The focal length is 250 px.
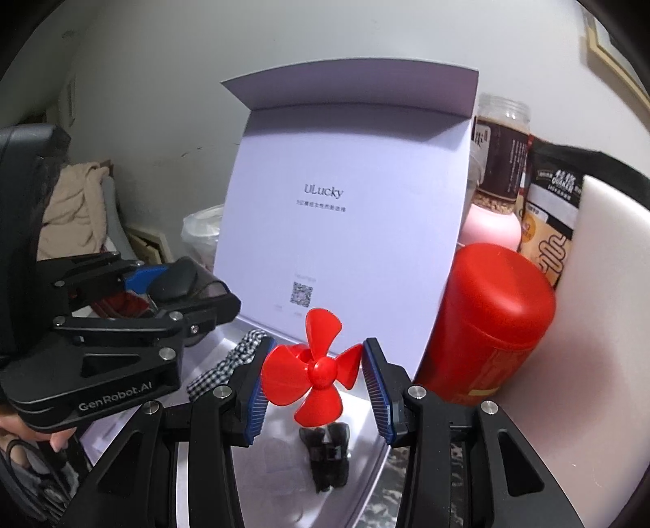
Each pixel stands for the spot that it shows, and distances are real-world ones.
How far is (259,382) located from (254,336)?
15.7cm

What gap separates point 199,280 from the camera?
133mm

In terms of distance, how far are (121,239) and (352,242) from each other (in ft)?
2.90

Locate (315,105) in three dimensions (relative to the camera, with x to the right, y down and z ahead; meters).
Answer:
(-0.004, -0.163, 0.197)

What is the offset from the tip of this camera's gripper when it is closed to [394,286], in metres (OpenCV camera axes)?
(0.055, -0.030, 0.055)

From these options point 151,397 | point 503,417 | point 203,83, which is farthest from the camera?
point 203,83

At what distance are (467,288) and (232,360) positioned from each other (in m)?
0.20

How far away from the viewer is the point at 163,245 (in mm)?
771

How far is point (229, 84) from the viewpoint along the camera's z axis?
0.18 m

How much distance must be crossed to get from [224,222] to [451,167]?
22.3cm

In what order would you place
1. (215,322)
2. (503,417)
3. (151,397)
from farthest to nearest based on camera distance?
(215,322), (151,397), (503,417)

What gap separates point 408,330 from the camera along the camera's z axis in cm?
18.3

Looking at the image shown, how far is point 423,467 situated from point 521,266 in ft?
0.60

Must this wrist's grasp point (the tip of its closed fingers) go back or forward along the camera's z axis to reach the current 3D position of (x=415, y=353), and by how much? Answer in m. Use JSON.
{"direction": "forward", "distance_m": 0.053}

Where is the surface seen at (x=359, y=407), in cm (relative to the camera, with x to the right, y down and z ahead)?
(3.9, 12.9, 22.2)

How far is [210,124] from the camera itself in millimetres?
426

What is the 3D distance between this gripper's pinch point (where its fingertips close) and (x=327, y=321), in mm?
31

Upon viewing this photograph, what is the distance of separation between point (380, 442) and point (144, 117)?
91.3cm

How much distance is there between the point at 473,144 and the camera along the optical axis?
153 millimetres

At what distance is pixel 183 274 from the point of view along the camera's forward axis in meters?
0.13

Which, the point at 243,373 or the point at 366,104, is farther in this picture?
the point at 366,104

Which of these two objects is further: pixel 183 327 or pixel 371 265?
pixel 371 265

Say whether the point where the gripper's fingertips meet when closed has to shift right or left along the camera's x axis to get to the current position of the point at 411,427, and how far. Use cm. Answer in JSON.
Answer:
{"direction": "right", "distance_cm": 2.6}

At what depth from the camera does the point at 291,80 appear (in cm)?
16.7

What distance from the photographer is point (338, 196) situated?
196 millimetres

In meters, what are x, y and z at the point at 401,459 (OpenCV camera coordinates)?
(0.075, 0.168, 0.177)

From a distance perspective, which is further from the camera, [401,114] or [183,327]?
[401,114]
